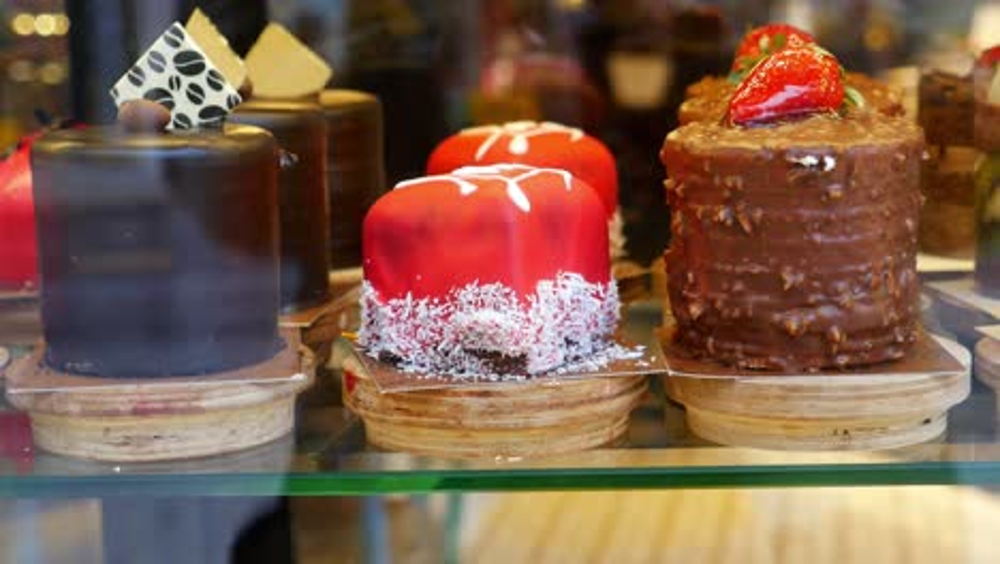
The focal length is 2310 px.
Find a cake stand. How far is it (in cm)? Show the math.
Position in the image: (825, 404)
Edges: (672, 398), (966, 396)
Size in the image = sqrt((966 - 672)^2 + (398 - 396)^2) = 294 px
Physical size: about 8.2 cm
Depth = focal length * physical size / size in the image = 2310 * 8.2 / 294 = 64.4 cm
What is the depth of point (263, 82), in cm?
76.3
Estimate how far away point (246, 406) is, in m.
0.63
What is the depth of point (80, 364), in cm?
63.7
